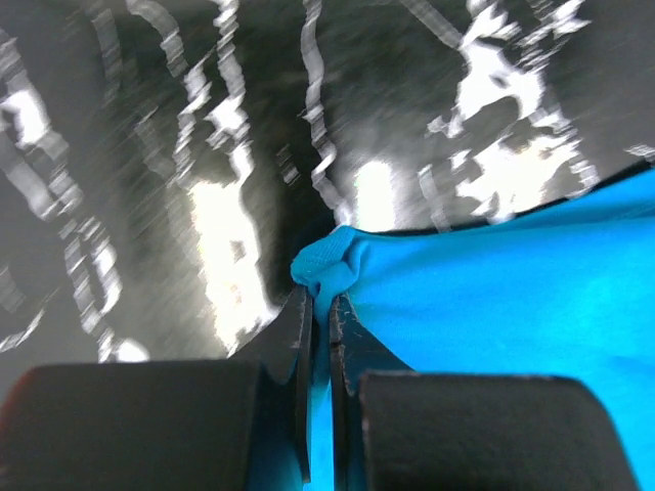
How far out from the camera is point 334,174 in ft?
0.471

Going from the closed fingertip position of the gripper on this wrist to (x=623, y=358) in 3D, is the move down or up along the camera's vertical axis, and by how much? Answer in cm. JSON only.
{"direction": "down", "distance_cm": 2.5}

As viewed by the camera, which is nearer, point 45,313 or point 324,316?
point 324,316

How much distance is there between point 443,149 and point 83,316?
15.3cm

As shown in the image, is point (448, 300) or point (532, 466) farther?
point (448, 300)

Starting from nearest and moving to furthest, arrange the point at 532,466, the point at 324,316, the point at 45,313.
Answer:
the point at 532,466, the point at 324,316, the point at 45,313

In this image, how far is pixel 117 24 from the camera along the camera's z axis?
0.125 m

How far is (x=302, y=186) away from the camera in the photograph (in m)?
0.145

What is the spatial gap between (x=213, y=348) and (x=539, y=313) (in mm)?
130

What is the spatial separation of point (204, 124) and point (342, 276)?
71mm

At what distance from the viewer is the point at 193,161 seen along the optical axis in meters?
0.140

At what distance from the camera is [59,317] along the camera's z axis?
0.157m

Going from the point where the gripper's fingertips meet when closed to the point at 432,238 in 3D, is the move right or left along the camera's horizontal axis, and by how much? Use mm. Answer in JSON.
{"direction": "right", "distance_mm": 41}

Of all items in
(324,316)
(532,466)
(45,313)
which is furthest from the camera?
(45,313)

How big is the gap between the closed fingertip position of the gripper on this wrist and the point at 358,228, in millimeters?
30

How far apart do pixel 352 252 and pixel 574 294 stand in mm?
86

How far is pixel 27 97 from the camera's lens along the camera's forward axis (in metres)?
0.131

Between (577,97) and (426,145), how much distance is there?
0.182 feet

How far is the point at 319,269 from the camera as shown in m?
0.146

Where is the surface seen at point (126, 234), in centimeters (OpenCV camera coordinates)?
(-7.5, -0.5, 14.7)

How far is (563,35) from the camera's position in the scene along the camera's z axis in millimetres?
132

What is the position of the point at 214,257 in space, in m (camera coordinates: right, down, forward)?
(-0.044, 0.003, 0.152)

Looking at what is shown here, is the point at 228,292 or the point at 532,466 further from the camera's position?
the point at 228,292

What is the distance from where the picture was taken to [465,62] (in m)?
0.133

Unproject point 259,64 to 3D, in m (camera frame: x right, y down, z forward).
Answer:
(-0.023, -0.061, 0.131)

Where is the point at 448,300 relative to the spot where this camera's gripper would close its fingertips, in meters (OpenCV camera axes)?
(0.047, 0.000, 0.001)

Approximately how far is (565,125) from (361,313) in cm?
10.0
